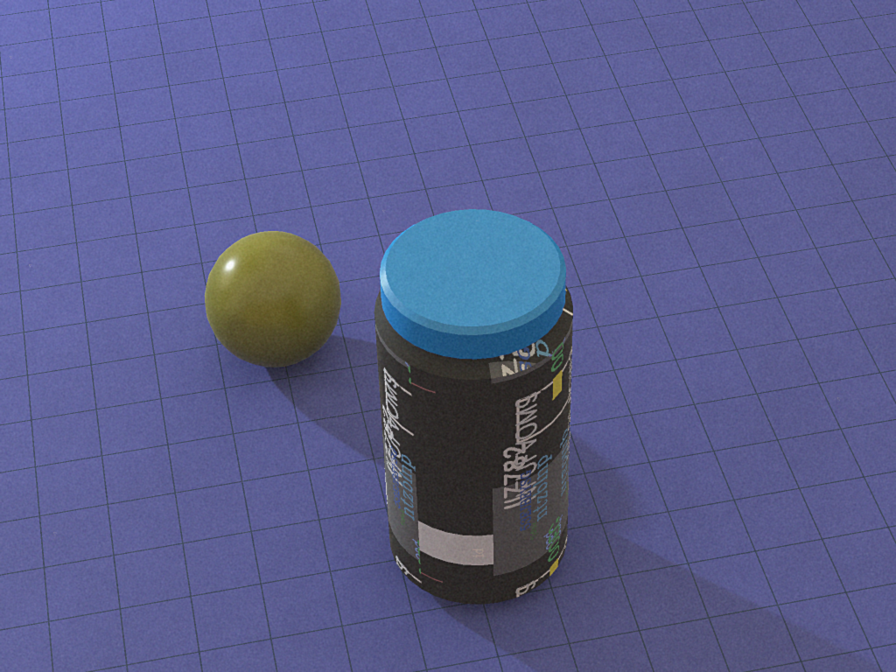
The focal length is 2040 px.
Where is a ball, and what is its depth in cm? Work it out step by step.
Pixel: (272, 298)
Opposite edges: (224, 251), (320, 347)
Size in pixels = √((320 - 224)² + (347 - 251)²) = 136 px
True size ≈ 5.6 cm
Distance from the camera = focal length · true size / size in pixels = 2040 · 5.6 / 136 = 84.0 cm
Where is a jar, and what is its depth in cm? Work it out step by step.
Pixel: (475, 403)
Opposite edges: (381, 406), (570, 406)
Size in pixels = 570 - 381 = 189 px
True size ≈ 6.6 cm
Distance from the camera = focal length · true size / size in pixels = 2040 · 6.6 / 189 = 71.2 cm
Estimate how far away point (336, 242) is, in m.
0.92
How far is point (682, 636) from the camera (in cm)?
75.5
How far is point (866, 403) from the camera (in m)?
0.84
